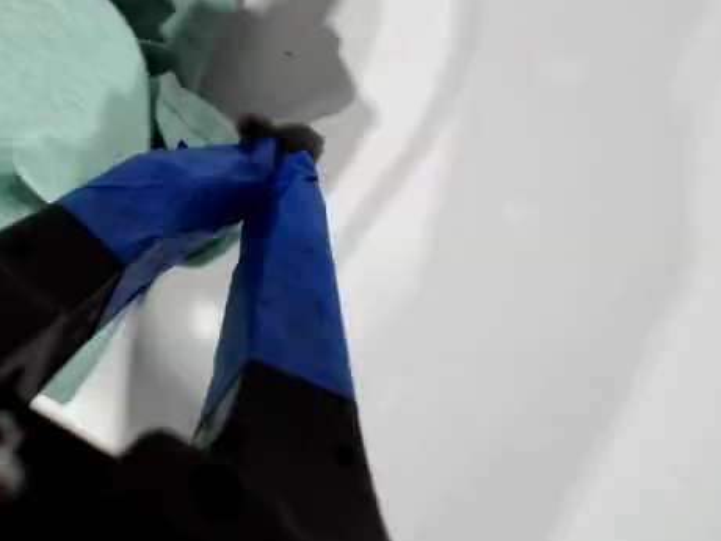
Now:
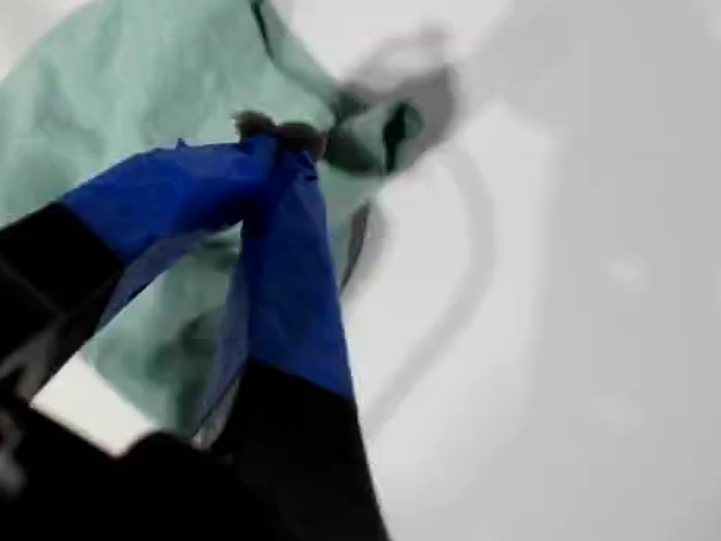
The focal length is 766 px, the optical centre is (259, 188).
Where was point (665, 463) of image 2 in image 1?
[562, 309]
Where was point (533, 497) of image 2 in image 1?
[428, 359]
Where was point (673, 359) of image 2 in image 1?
[565, 201]
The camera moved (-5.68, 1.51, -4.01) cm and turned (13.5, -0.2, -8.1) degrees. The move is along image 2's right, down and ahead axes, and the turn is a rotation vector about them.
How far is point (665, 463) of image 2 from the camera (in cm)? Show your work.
Match in image 1: (562, 309)
Lens distortion: small
With the camera's turn undone = (562, 309) rotated by (-13.5, 0.2, 8.1) degrees = (553, 551)
Parallax in x = 553 − 665 = -112 px
Pixels from centre = 553 − 259 = 294 px
Depth = (focal length × move right − pixels from centre × move ahead) / parallax = (766 × (-5.68) − 294 × (-4.01)) / (-112) = (-4350.88 − (-1178.94)) / (-112) = -3171.94 / (-112) = 28.3 cm
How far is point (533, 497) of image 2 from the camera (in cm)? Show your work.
Match in image 1: (428, 359)
Lens distortion: small
With the camera's turn undone = (428, 359) rotated by (-13.5, 0.2, 8.1) degrees = (405, 588)
Parallax in x = 405 − 533 = -128 px
Pixels from centre = 405 − 259 = 146 px
Depth = (focal length × move right − pixels from centre × move ahead) / parallax = (766 × (-5.68) − 146 × (-4.01)) / (-128) = (-4350.88 − (-585.46)) / (-128) = -3765.42 / (-128) = 29.4 cm
